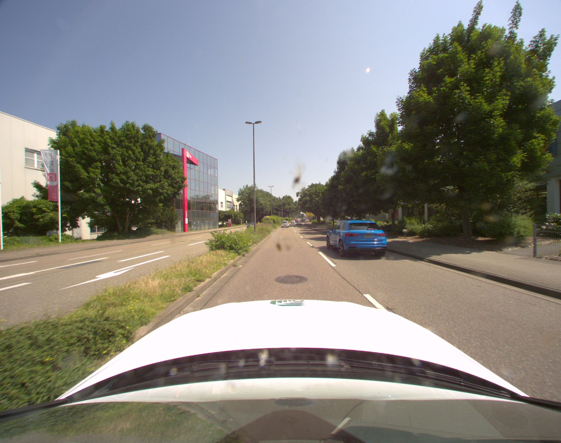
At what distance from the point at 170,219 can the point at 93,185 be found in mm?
14983

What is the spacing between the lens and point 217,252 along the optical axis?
838 centimetres

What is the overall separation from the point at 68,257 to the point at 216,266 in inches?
416

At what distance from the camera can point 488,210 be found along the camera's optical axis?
1241cm

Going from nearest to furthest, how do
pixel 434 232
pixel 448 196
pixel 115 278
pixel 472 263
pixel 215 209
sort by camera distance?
pixel 115 278, pixel 472 263, pixel 448 196, pixel 434 232, pixel 215 209

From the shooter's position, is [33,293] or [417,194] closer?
[33,293]

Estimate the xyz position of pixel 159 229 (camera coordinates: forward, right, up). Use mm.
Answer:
(30875, -18397, -1399)

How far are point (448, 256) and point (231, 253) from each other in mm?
8340

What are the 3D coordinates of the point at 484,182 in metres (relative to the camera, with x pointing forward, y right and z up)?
(8.89, 8.47, 1.59)

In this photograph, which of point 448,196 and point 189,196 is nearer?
point 448,196

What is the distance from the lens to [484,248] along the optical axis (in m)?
9.06

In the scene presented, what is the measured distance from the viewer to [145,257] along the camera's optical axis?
9965mm

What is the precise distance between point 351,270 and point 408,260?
10.0 feet

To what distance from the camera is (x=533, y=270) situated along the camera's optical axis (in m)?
5.48

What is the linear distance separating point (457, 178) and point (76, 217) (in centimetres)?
2841

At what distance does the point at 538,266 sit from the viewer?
5.82m

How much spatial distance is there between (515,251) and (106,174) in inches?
1144

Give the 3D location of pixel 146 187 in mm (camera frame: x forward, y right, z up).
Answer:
(24528, -16133, 3819)

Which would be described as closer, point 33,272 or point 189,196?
point 33,272

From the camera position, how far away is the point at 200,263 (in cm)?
638

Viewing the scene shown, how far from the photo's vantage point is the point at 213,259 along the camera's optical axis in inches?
265

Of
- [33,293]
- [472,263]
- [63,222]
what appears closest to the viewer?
[33,293]

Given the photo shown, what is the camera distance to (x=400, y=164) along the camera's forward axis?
10852 millimetres
